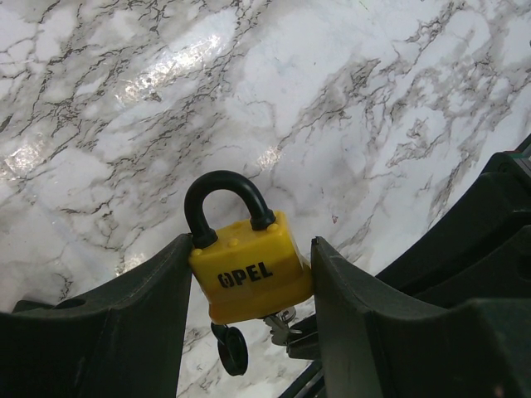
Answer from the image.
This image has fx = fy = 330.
Judging by the image, how wide do you think the yellow-bodied padlock is? I need it in cm. 4.2 centimetres
Length of the yellow-bodied padlock? I need it in cm. 6.3 centimetres
